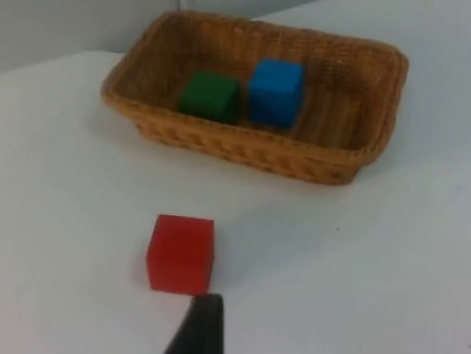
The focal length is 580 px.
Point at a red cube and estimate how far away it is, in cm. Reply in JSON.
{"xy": [181, 253], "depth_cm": 47.3}
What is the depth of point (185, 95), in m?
0.596
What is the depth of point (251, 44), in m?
0.688
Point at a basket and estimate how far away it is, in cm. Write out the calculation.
Pixel: (238, 149)
Edge pixels: (121, 58), (394, 124)
Span in the image = sqrt((394 - 121)**2 + (124 - 58)**2) = 281 px
Physical span ~ 29.6 cm
Distance = focal length * physical span / span in the image = 580 * 29.6 / 281 = 61.1 cm
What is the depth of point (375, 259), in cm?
52.5
